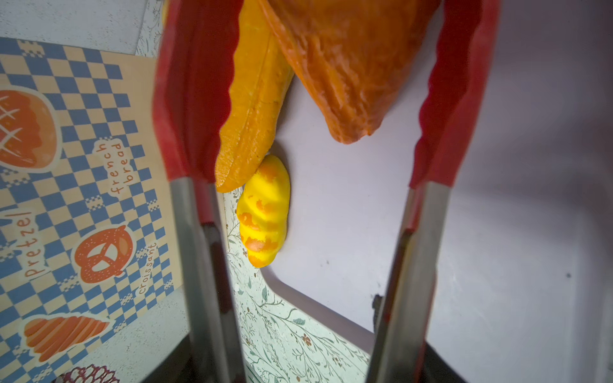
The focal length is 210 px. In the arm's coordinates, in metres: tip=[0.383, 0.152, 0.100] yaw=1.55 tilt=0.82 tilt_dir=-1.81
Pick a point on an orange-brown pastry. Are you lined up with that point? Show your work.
Orange-brown pastry: pixel (350, 43)
Going straight down, the gripper lands at: (388, 237)
Offset right in the image ≈ -0.006 m
Offset up in the image ≈ 0.103 m
Image right, in the arm's axes = (cos(yaw), sin(yaw)) = (cos(1.55), sin(1.55)) = (0.021, 1.000)
Image up, in the arm's axes = (-sin(yaw), cos(yaw)) = (-1.000, 0.021)
Move = offset right × image right + offset up × image up = -0.006 × (0.021, 1.000) + 0.103 × (-1.000, 0.021) = (-0.103, -0.004) m
Target = tip + move = (0.383, 0.152) + (-0.103, -0.004) = (0.280, 0.148) m
Distance to move = √((-0.103)² + (-0.004)²) = 0.103 m
Lined up (within 0.02 m)? 0.103 ≥ 0.02, so no
